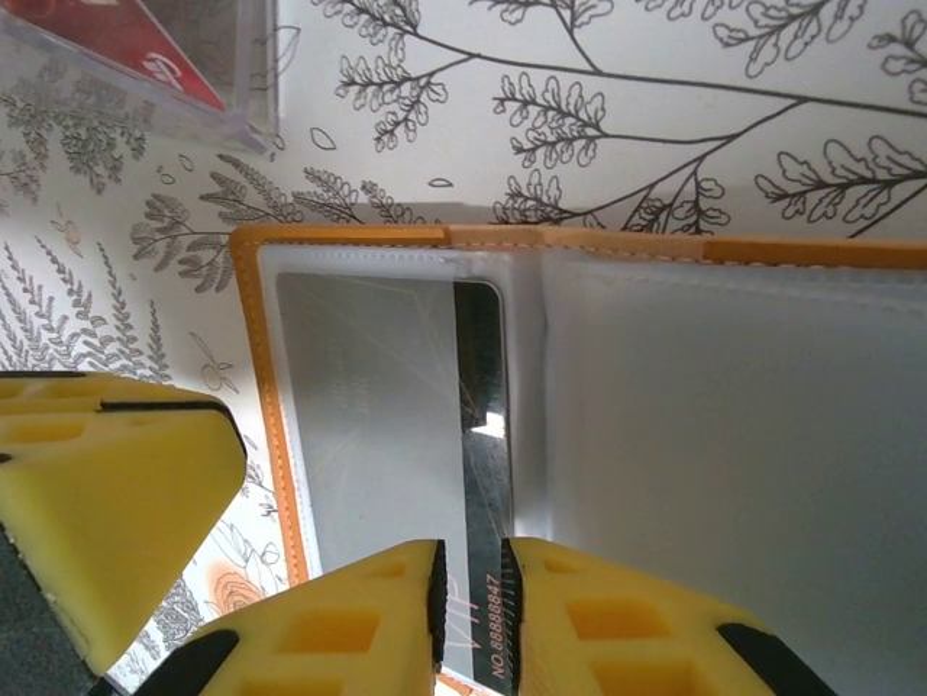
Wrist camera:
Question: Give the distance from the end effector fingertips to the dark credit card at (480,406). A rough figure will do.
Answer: 1 in.

